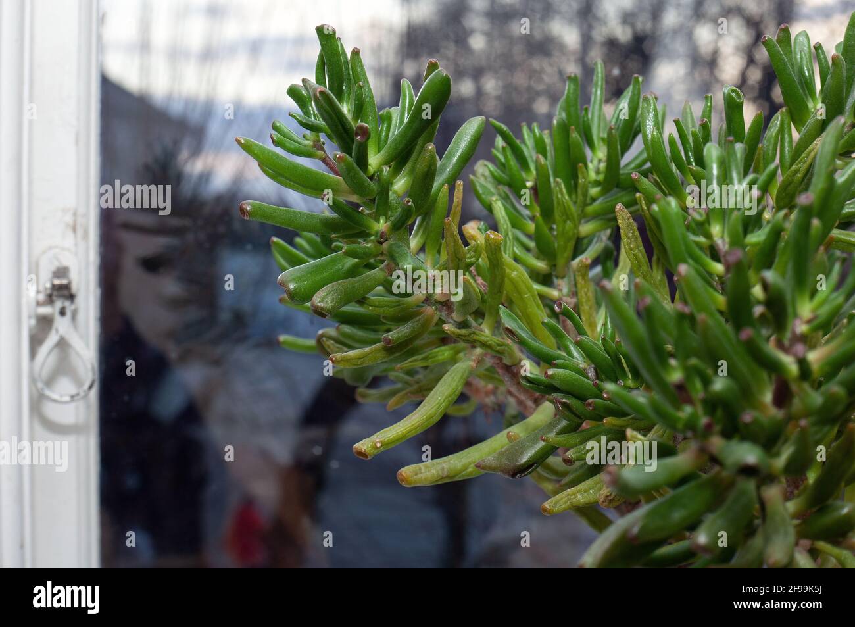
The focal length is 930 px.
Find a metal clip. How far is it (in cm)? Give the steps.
Location: (60, 333)
Edges: (60, 266), (65, 401)
Size in the image = sqrt((65 - 60)**2 + (401 - 266)**2) = 135 px
Actual size ~ 6.8 cm
Depth = focal length * actual size / size in the image = 930 * 6.8 / 135 = 46.8 cm
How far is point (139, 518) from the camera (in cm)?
50.0
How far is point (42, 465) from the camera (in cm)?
47.9
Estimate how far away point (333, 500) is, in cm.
49.4
